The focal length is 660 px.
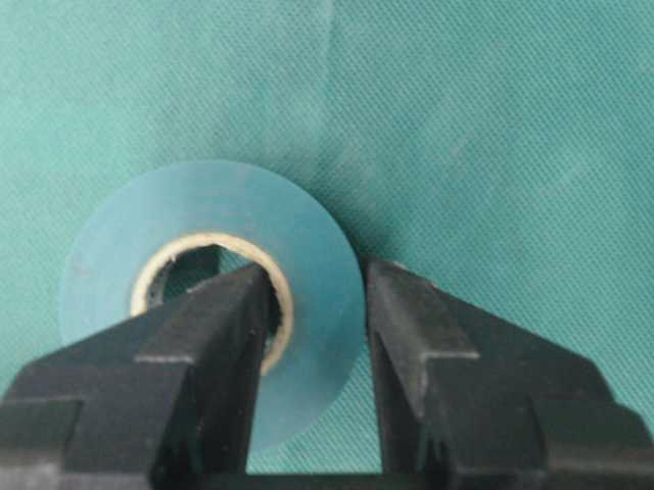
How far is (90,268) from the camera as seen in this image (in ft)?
0.45

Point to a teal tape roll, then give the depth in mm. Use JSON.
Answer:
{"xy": [237, 202], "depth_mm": 138}

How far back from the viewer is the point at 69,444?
7.8cm

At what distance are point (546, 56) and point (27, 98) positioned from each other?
122mm

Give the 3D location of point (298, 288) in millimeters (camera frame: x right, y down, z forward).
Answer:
(-5, 7, 140)

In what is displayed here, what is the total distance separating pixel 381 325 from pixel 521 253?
0.05m

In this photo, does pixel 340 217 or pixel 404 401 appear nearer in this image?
pixel 404 401

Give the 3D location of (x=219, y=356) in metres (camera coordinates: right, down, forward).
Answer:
(-0.016, 0.016, 0.104)

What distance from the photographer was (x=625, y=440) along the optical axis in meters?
0.08

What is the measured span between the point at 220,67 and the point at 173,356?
86mm

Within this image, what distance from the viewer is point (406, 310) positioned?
0.361ft

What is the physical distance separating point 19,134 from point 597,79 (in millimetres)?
136

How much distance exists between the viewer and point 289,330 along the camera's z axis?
13.8 cm

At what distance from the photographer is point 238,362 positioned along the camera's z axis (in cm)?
12.5

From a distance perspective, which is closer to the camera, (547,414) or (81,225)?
(547,414)

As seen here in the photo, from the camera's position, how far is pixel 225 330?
109 mm

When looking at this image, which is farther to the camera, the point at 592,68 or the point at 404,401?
the point at 592,68

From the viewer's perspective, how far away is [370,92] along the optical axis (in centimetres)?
15.6
